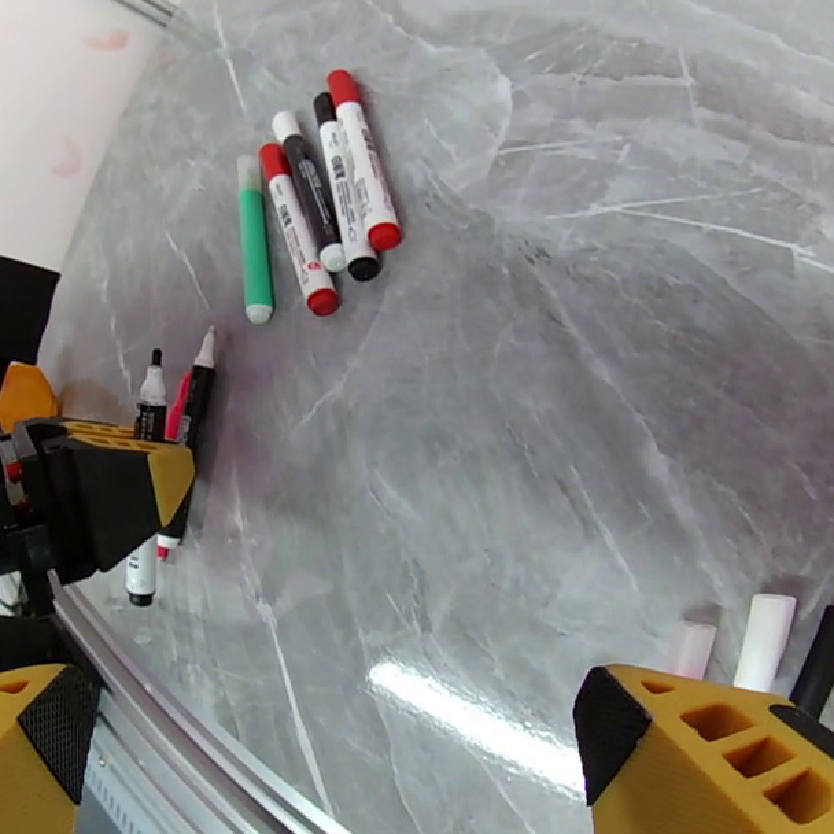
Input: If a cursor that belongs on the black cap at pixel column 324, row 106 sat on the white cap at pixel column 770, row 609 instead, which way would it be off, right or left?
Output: Right
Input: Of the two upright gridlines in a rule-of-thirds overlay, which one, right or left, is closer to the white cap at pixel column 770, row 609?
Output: Right
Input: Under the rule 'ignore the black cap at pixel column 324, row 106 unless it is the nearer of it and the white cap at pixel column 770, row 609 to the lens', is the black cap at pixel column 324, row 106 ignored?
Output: Yes
